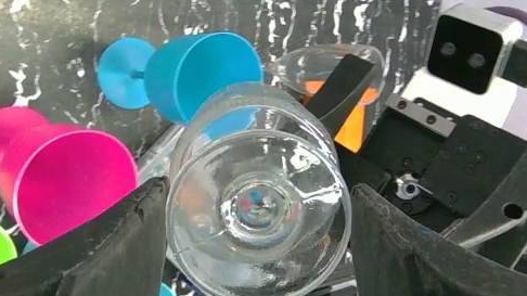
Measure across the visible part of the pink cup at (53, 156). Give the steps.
Real size ≈ 6.7 cm
Opposite edges: (3, 196), (89, 129)
Size in pixels = √((89 − 3)² + (196 − 129)²) = 109 px
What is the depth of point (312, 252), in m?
0.142
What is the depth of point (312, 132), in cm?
15.8
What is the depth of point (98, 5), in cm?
46.1
